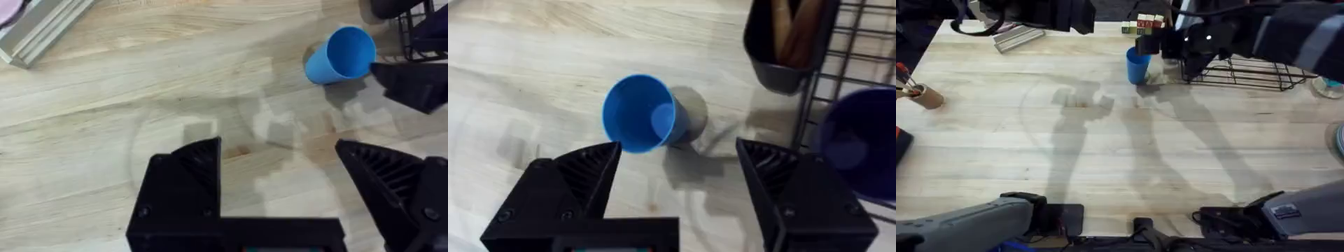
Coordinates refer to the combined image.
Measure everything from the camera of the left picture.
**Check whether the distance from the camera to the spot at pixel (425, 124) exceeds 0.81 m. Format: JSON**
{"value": false}

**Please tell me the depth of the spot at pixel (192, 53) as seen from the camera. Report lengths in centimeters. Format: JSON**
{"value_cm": 45.9}

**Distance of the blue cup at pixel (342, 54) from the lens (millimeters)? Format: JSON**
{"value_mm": 436}

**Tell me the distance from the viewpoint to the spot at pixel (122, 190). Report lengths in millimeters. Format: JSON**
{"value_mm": 445}

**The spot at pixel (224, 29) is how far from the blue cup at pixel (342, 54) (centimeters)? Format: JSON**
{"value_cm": 21.0}

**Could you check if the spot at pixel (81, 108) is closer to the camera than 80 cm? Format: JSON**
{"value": true}

